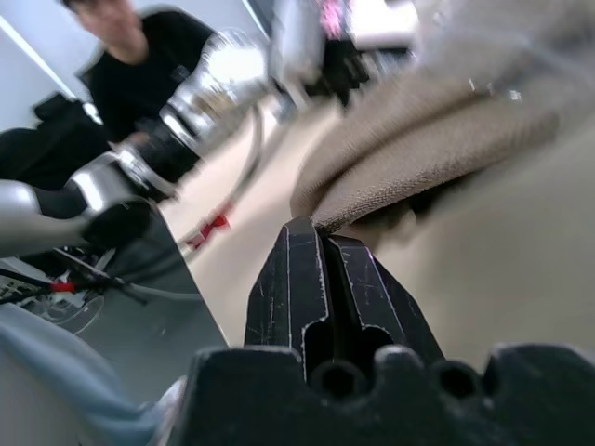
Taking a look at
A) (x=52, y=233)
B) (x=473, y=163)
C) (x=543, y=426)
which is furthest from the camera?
(x=52, y=233)

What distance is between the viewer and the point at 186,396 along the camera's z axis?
0.05 meters

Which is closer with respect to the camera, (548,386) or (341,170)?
(548,386)

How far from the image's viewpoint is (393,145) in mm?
96

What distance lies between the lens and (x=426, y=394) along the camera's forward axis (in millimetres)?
55

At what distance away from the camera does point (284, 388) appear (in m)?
0.06

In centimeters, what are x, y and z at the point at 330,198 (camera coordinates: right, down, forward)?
(1.1, -0.6, 10.4)

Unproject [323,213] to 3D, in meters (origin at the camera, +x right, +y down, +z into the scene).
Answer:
(0.008, -0.002, 0.101)

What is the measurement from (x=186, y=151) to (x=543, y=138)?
322 mm

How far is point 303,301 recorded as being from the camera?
0.07 metres

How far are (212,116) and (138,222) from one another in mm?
134

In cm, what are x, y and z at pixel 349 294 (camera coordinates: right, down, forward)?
(1.1, 1.4, 6.8)

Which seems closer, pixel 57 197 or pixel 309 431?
pixel 309 431

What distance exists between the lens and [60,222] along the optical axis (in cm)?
32.9

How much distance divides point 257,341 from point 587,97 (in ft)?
0.31

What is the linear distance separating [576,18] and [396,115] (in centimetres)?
5.2

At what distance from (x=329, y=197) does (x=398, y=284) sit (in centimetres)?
4.1

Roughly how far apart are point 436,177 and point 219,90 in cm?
29.1

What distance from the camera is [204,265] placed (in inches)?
16.17

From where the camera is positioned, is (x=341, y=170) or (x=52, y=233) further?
(x=52, y=233)

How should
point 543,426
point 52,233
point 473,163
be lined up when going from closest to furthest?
point 543,426 < point 473,163 < point 52,233

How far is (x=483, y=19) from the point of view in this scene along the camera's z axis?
10.8cm

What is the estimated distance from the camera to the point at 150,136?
1.170ft
